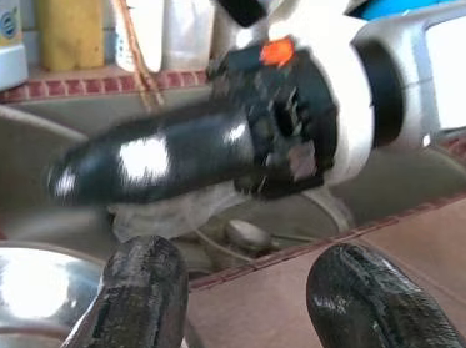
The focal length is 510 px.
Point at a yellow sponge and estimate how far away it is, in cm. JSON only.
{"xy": [68, 0], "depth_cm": 49.9}
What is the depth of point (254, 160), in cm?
16.4
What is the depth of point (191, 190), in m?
0.17
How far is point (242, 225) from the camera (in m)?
0.54
